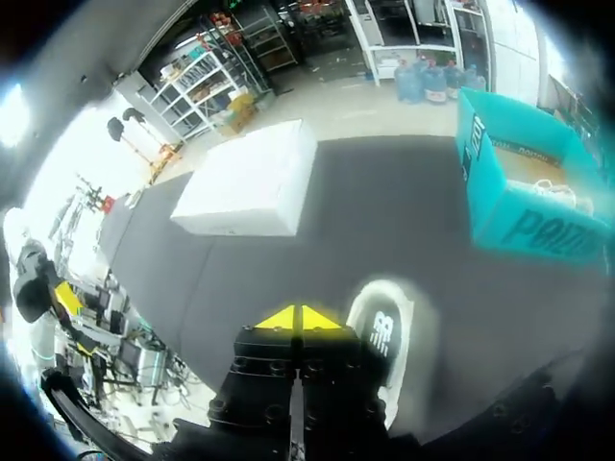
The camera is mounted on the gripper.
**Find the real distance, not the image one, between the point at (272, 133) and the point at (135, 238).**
40.1 inches

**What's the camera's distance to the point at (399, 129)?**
61.0 inches

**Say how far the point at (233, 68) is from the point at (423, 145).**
133.4 inches

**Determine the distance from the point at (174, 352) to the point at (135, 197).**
56.0 inches

